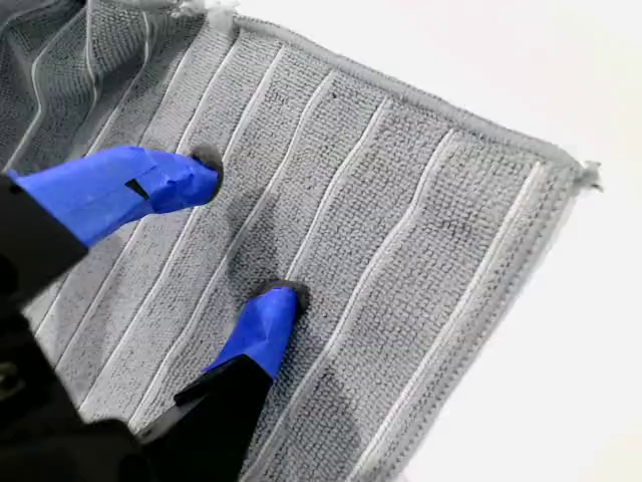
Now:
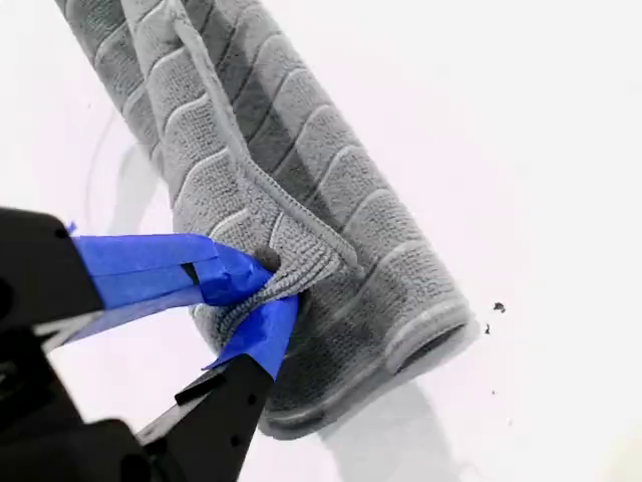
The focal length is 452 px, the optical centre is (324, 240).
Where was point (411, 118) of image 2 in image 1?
out of view
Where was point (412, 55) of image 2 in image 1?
out of view
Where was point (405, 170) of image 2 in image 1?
out of view
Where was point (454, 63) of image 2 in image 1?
out of view
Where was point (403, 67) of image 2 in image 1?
out of view
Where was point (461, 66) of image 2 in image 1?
out of view
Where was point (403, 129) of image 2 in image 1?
out of view
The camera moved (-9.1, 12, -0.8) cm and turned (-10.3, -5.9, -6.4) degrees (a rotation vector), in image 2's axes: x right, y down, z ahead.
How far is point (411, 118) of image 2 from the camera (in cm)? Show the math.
Same point in image 1: out of view, so can't triangulate
Depth by eye ≈ 16.5 cm
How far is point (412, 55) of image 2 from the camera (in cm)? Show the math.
Same point in image 1: out of view, so can't triangulate
Depth by eye ≈ 16.5 cm
